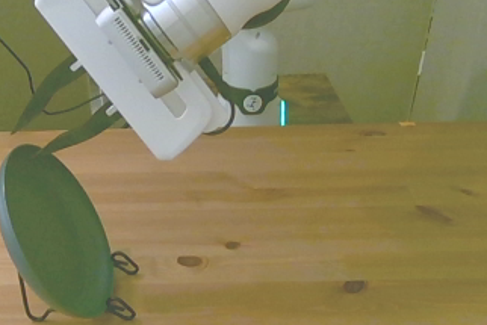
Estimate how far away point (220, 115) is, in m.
0.57
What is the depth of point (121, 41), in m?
0.54
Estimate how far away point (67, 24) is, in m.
0.54
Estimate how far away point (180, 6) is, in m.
0.51
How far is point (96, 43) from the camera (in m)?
0.54
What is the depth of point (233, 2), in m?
0.51
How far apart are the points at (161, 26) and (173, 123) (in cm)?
9.2
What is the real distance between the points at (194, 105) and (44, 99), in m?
0.14
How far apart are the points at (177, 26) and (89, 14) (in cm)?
8.5
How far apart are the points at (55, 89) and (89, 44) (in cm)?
5.6
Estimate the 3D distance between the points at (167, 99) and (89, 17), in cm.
10.2
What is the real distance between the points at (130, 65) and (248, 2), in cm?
12.0
